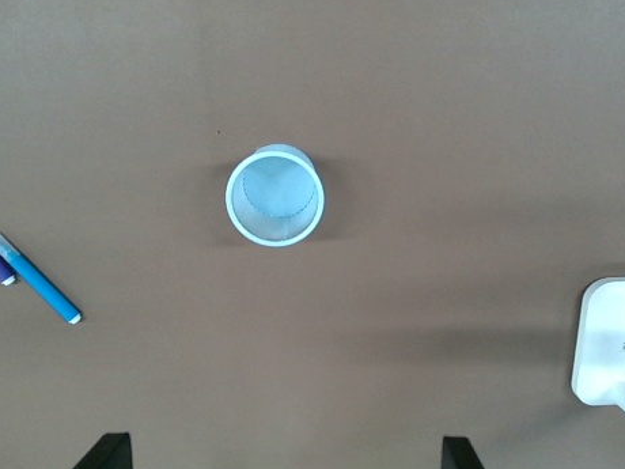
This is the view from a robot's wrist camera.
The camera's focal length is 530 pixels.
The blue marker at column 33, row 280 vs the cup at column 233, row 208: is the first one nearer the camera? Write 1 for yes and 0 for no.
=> 0
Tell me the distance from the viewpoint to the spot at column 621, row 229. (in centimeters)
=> approx. 59.6 centimeters
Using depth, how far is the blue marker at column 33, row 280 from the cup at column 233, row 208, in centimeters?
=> approx. 27.6 centimeters
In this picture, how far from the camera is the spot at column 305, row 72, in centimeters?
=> approx. 54.9 centimeters
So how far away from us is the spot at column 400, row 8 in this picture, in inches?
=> approx. 21.0 inches
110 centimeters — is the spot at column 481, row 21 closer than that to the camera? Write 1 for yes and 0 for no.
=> 1
